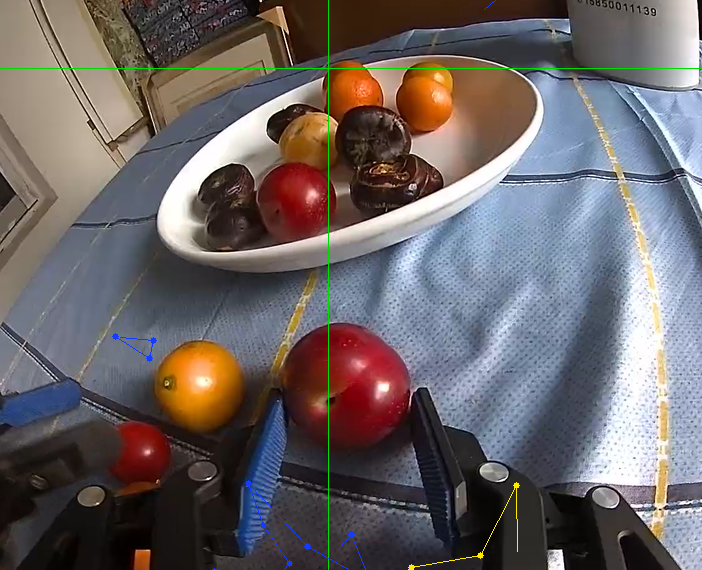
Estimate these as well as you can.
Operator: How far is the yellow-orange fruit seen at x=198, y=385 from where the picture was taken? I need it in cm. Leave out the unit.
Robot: 12.9
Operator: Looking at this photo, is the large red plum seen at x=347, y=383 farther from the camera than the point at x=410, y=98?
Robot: no
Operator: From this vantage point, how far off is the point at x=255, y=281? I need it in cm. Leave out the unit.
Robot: 20.4
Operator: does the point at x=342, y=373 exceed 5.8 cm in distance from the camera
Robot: yes
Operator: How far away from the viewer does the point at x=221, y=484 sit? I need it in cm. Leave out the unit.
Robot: 7.4
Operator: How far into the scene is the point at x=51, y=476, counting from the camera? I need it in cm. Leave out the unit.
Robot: 8.7
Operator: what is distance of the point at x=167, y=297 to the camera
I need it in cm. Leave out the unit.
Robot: 22.7
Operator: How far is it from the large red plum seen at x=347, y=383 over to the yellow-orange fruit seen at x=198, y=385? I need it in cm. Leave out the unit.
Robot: 6.0
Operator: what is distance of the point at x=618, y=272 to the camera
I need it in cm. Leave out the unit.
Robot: 13.2
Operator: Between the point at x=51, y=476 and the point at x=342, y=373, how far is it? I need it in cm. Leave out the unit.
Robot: 10.7
